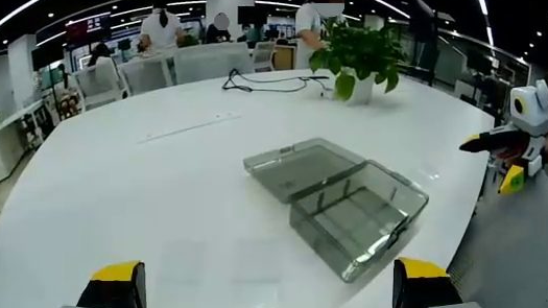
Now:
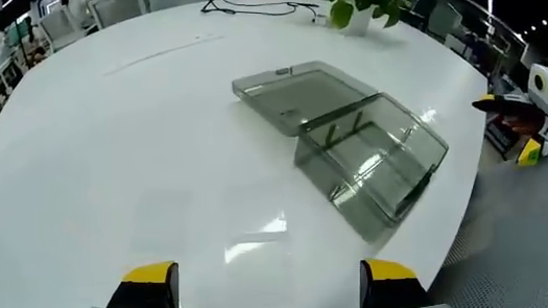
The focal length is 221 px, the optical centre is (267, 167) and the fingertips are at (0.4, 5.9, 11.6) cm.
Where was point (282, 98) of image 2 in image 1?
[282, 172]
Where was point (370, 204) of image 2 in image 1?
[352, 254]
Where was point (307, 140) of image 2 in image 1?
[297, 207]
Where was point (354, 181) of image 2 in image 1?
[340, 237]
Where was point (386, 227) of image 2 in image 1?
[367, 270]
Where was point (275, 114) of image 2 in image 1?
[274, 186]
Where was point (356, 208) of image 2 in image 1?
[339, 258]
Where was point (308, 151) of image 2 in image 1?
[299, 216]
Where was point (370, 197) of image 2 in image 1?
[352, 249]
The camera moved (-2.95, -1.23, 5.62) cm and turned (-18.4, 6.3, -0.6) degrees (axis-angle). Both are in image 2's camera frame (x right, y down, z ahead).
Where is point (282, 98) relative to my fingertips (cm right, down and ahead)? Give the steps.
In image 1: (282, 172)
Lens distortion: small
With the camera's turn undone = (282, 172) rotated by (18.4, -6.3, 0.6) degrees = (258, 99)
Parallax in x = 258 - 282 = -24 px
Pixels from centre = 258 - 267 = -9 px
Depth = (focal length * move right - pixels from centre * move ahead) / parallax = (221 * (-2.95) - (-9) * 5.62) / (-24) = (-651.95 - (-50.58)) / (-24) = -601.37 / (-24) = 25.1 cm
Right of the camera ≈ 1.8 cm
Down from the camera ≈ -8.0 cm
Offset = (right, down, depth) - fingertips = (1.8, -8.0, 25.1) - (0.4, 5.9, 11.6) = (1.4, -13.9, 13.5) cm
If I closed now, would that point be between the fingertips? no
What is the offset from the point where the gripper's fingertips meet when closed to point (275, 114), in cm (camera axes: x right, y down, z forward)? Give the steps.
In image 1: (274, 186)
Lens distortion: small
With the camera's turn undone = (274, 186) rotated by (18.4, -6.3, 0.6) degrees = (249, 114)
Parallax in x = 249 - 275 = -26 px
Pixels from centre = 249 - 267 = -18 px
Depth = (focal length * move right - pixels from centre * move ahead) / parallax = (221 * (-2.95) - (-18) * 5.62) / (-26) = (-651.95 - (-101.16)) / (-26) = -550.79 / (-26) = 21.2 cm
Right of the camera = (x - centre x) * depth / focal length = (275 - 267) * 21.2 / 221 = 0.8 cm
Down from the camera = (y - centre y) * depth / focal length = (114 - 167) * 21.2 / 221 = -5.1 cm
Offset = (right, down, depth) - fingertips = (0.8, -5.1, 21.2) - (0.4, 5.9, 11.6) = (0.4, -11.0, 9.6) cm
If I closed now, would that point be between the fingertips? no
